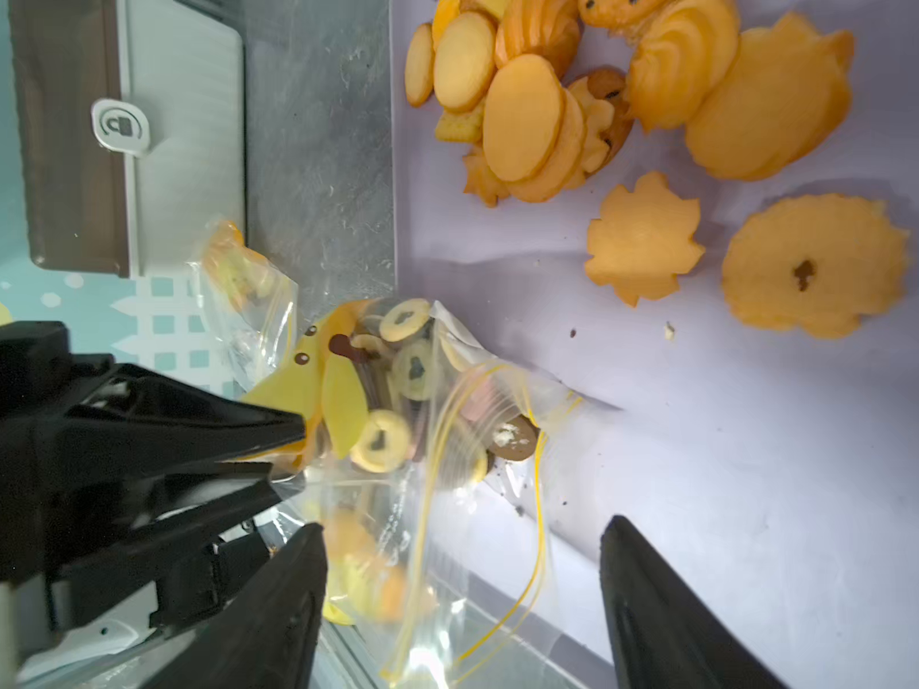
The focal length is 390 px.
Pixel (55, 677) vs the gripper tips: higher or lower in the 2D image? lower
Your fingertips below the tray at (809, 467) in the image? yes
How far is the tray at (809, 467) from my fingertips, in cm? approx. 11.6 centimeters
